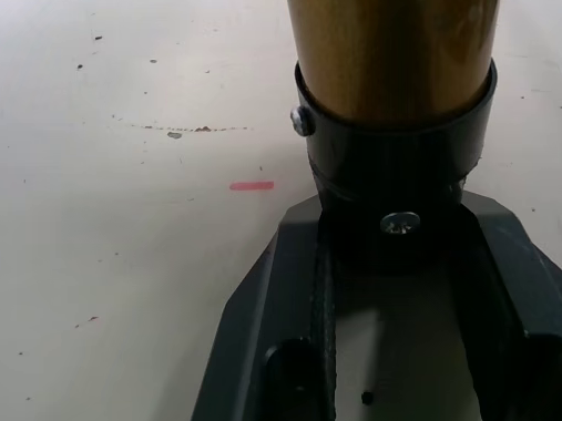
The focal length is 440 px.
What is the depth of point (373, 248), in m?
0.079
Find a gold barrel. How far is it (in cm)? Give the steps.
Location: (373, 44)
Endpoints: (290, 12), (496, 12)
Size in pixels = 496 − 290 = 206 px
Real size ≈ 2.7 cm
Distance from the camera = focal length × real size ÷ size in pixels = 440 × 2.7 ÷ 206 = 5.8 cm
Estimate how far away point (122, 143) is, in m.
0.122
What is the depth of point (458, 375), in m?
0.081
